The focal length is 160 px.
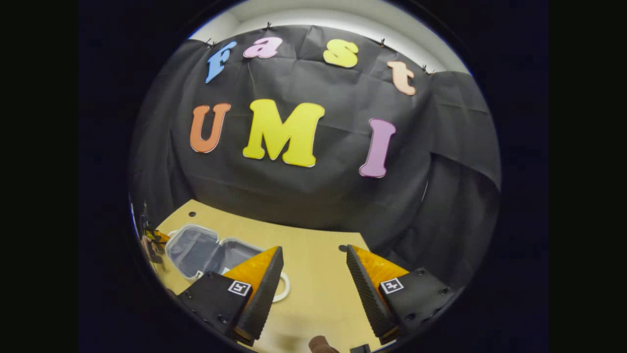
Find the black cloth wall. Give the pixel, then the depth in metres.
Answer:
(303, 196), 0.776 metres

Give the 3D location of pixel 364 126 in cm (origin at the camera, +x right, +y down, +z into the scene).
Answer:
(25.1, -34.8, 67.3)

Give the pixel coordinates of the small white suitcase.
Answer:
[195,251]

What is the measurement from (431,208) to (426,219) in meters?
0.089

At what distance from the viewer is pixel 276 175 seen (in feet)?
2.418

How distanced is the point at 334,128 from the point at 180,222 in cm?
91.9

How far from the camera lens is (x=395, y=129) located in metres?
0.673

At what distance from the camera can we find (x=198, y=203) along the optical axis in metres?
0.792

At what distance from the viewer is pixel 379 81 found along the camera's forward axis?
0.594 meters

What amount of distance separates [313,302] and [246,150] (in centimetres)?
76.9

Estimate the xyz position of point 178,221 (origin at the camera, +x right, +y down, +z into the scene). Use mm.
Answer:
(-667, 170, 588)

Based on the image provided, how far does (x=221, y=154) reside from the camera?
0.681 meters

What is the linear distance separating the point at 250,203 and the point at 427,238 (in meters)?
1.116

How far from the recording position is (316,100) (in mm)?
639

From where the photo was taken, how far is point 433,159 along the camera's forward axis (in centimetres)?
79.9

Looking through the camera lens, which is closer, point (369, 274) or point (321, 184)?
point (369, 274)

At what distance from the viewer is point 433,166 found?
31.50 inches

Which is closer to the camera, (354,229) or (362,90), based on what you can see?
(362,90)

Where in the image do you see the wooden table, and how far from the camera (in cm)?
[318, 293], 45.7 cm
